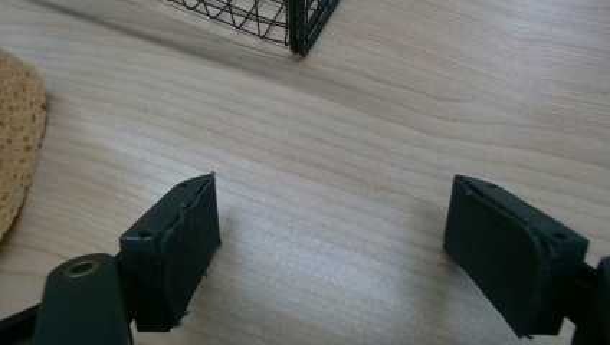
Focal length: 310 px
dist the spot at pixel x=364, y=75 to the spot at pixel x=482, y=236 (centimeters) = 8.5
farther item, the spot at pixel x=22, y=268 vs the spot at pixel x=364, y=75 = spot at pixel x=364, y=75
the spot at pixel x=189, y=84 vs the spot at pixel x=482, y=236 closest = spot at pixel x=482, y=236
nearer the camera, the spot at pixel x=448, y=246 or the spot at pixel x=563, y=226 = spot at pixel x=563, y=226
